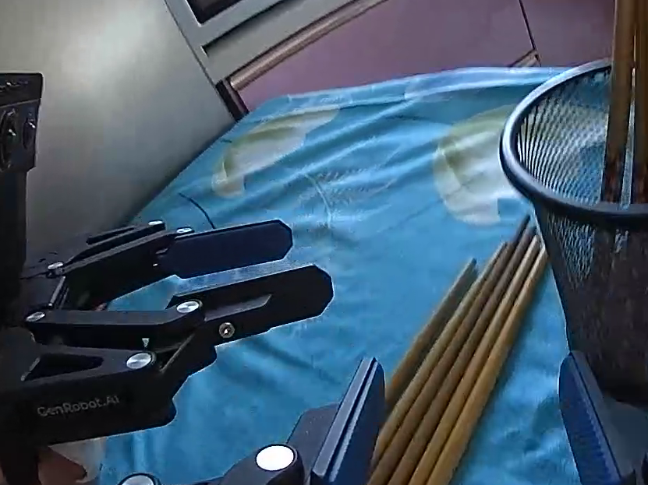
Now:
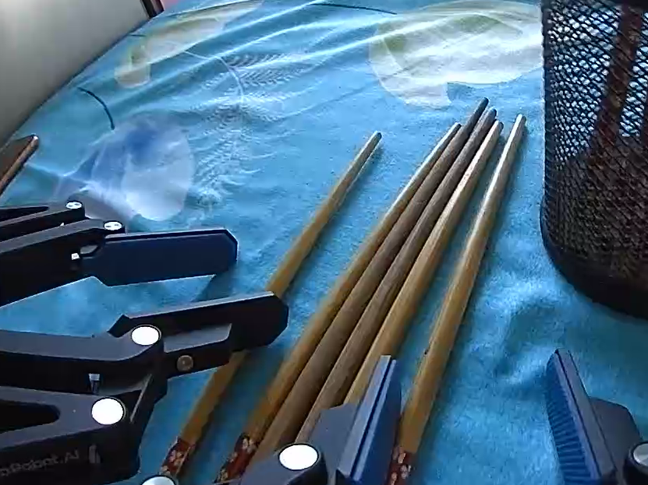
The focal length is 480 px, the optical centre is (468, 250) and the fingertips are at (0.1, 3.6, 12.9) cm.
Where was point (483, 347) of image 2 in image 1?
[515, 430]
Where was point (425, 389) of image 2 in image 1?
[451, 452]
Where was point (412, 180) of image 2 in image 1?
[468, 296]
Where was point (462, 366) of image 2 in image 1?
[493, 443]
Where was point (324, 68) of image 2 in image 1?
[396, 187]
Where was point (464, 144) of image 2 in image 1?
[509, 259]
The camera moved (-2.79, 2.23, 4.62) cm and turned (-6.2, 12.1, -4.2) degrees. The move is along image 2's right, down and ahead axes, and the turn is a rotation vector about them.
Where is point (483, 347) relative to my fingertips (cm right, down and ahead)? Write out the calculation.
Same point in image 1: (515, 430)
Lens distortion: small
Without the rotation = (515, 430) rotated by (6.2, -12.1, 4.2) degrees = (402, 373)
Disparity in x = 402 - 483 = -81 px
Pixels from centre = 402 - 468 = -66 px
Depth = (focal length × move right - pixels from centre × move ahead) / disparity = (480 × (-2.79) - (-66) × 4.62) / (-81) = (-1339.2 - (-304.92)) / (-81) = -1034.28 / (-81) = 12.8 cm
Right of the camera = (x - centre x) × depth / focal length = (483 - 468) × 12.8 / 480 = 0.4 cm
Down from the camera = (y - centre y) × depth / focal length = (347 - 250) × 12.8 / 480 = 2.6 cm
From the fingertips = (right, down, depth) - fingertips = (0.4, 2.6, 12.8) - (0.1, 3.6, 12.9) = (0.3, -1.0, -0.1) cm
Between the fingers? maybe
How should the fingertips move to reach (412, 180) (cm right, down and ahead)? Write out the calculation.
Same point in image 1: (468, 296)
Lens distortion: small
Without the rotation = (468, 296) rotated by (6.2, -12.1, 4.2) degrees = (364, 240)
Disparity in y = 240 - 180 = 60 px
Pixels from centre = 240 - 250 = -10 px
Depth = (focal length × move down - pixels from centre × move ahead) / disparity = (480 × 2.23 - (-10) × 4.62) / 60 = (1070.4 - (-46.2)) / 60 = 1116.6 / 60 = 18.6 cm
Right of the camera = (x - centre x) × depth / focal length = (412 - 468) × 18.6 / 480 = -2.2 cm
Down from the camera = (y - centre y) × depth / focal length = (180 - 250) × 18.6 / 480 = -2.7 cm
From the fingertips = (right, down, depth) - fingertips = (-2.2, -2.7, 18.6) - (0.1, 3.6, 12.9) = (-2.3, -6.3, 5.7) cm
Between the fingers? no
